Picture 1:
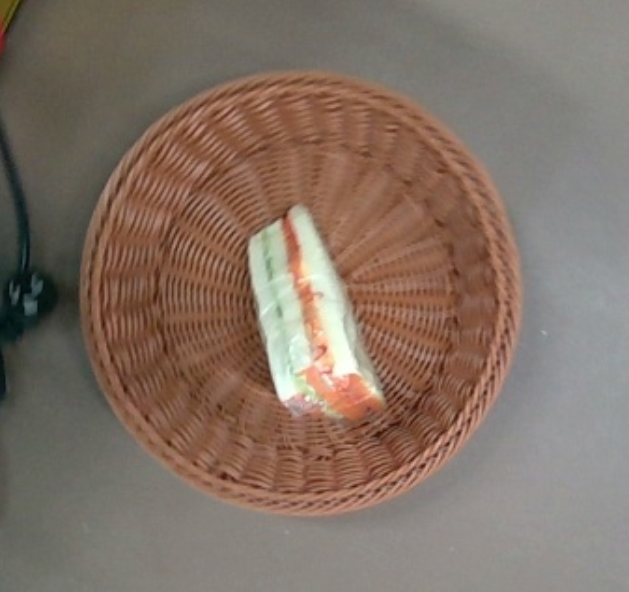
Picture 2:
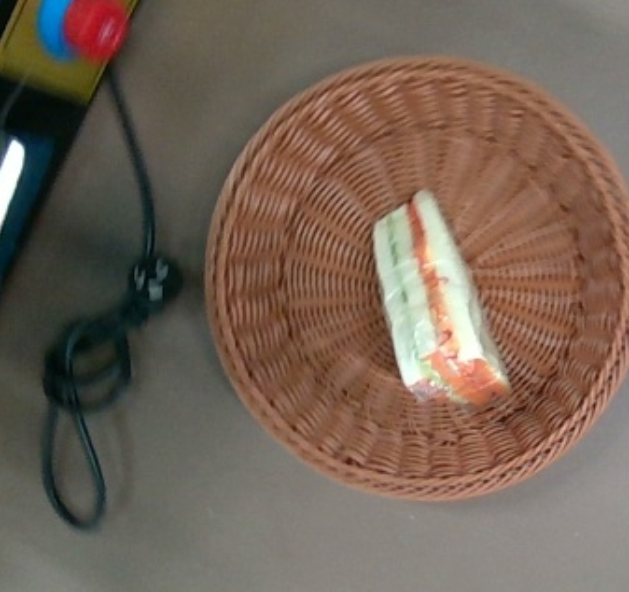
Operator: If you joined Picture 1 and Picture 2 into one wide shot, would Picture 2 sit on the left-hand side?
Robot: yes
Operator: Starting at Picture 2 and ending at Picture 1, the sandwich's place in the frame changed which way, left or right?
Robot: left
